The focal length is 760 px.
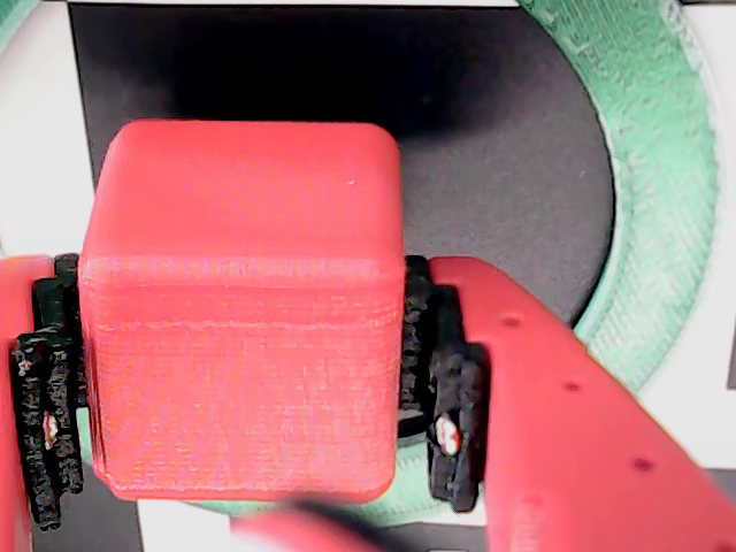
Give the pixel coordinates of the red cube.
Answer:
[242, 312]

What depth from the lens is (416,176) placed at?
6.7cm

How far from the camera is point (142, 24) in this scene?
62 millimetres

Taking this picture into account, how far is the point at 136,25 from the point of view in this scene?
0.062m

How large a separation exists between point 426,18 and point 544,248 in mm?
23

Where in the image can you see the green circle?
(656, 230)

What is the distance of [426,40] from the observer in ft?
0.204

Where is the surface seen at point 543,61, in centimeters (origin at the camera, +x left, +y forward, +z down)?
(-1.2, 6.2, -1.8)

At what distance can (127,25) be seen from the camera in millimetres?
62

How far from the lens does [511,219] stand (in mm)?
69

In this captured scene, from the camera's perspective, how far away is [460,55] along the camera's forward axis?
63 mm

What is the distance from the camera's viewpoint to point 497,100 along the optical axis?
64 millimetres

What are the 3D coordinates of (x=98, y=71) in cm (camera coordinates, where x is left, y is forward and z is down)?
(2.6, 6.4, -1.8)
